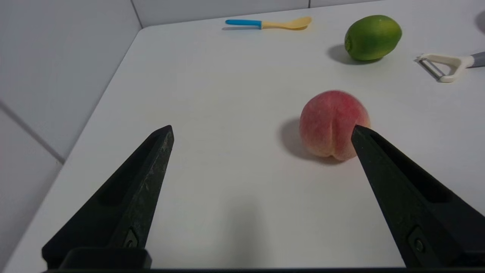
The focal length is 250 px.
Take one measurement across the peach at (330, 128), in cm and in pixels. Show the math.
Actual size ~ 7.2 cm
Edge pixels: (317, 155), (348, 93)
Size in pixels = sqrt((348 - 317)**2 + (155 - 93)**2) = 69 px
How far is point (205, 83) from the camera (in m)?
0.396
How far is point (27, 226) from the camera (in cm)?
26.7
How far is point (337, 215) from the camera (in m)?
0.236
